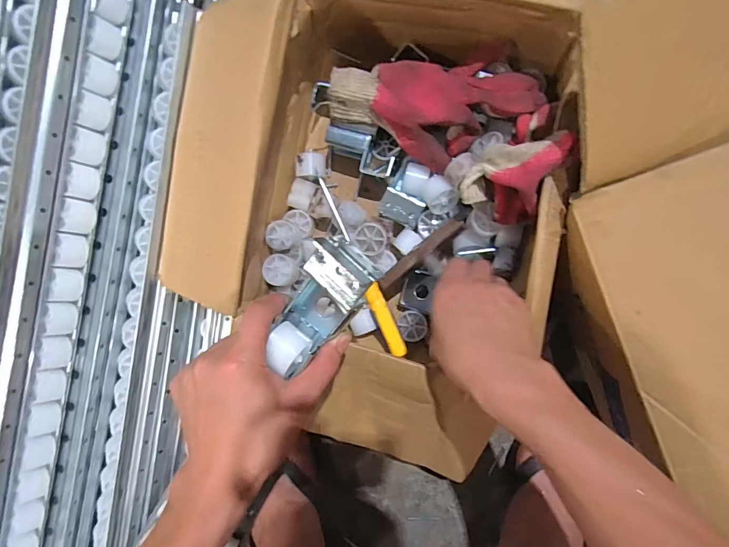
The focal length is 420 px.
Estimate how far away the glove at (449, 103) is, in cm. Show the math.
Opposite edges: (327, 95), (547, 103)
True span ≈ 21.9 cm
Span in the image = √((547 − 327)² + (103 − 95)²) = 220 px
Depth = focal length × true span / span in the image = 420 × 21.9 / 220 = 41.8 cm
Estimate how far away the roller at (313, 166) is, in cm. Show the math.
Opposite edges: (294, 169), (327, 169)
True span ≈ 3.7 cm
Span in the image = 327 − 294 = 33 px
Depth = focal length × true span / span in the image = 420 × 3.7 / 33 = 47.1 cm
